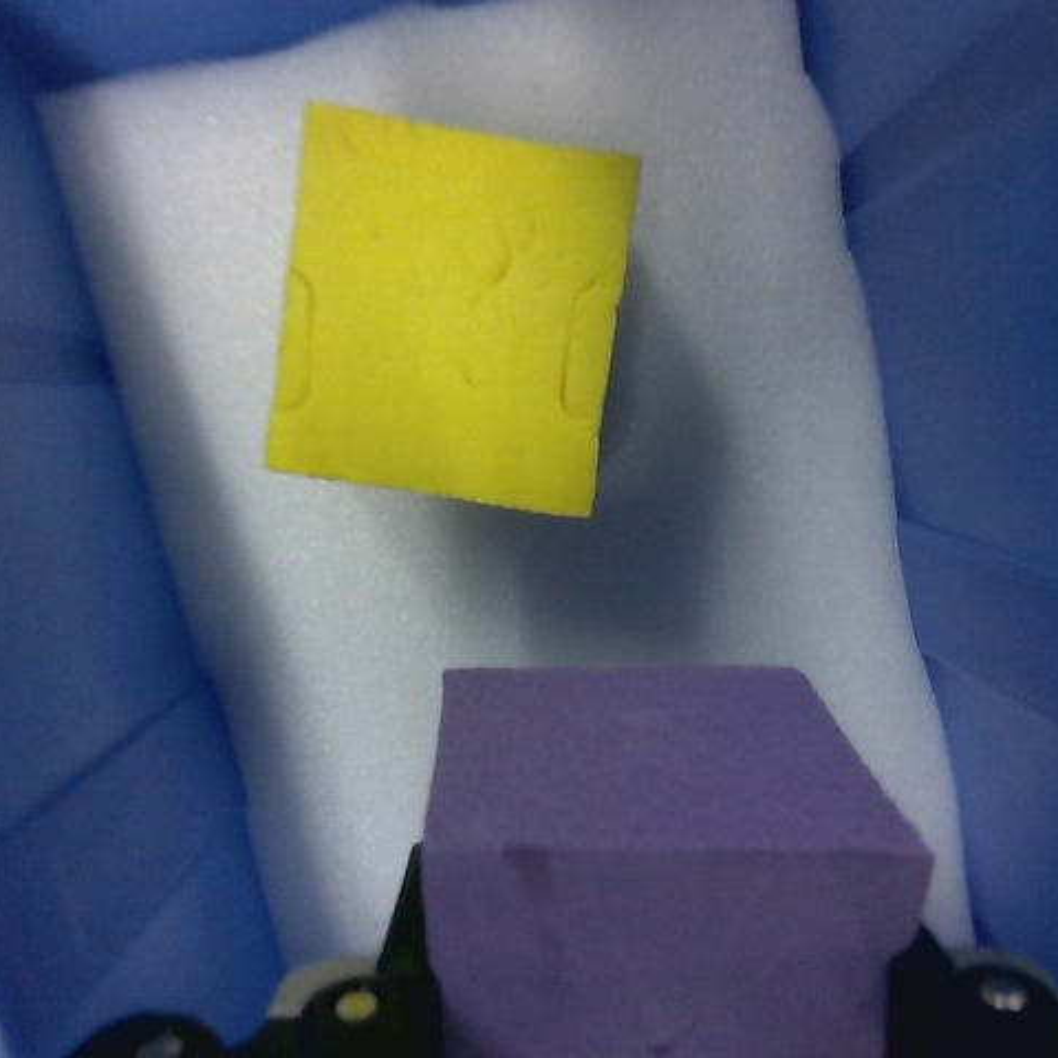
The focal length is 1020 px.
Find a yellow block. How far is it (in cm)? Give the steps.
Location: (455, 281)
Opposite edges: (424, 491), (474, 133)
Apparent span = √((474 − 424)² + (491 − 133)²) = 361 px
True span ≈ 6.1 cm
Distance = focal length × true span ÷ apparent span = 1020 × 6.1 ÷ 361 = 17.2 cm
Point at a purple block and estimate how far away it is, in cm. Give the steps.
Location: (671, 869)
Opposite edges: (424, 862), (929, 862)
Apparent span = 929 − 424 = 505 px
True span ≈ 5.6 cm
Distance = focal length × true span ÷ apparent span = 1020 × 5.6 ÷ 505 = 11.3 cm
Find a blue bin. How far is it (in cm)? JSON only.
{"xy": [49, 849], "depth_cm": 17.5}
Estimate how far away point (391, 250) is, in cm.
17.5
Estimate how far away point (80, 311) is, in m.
0.23
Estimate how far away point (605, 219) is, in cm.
17.4
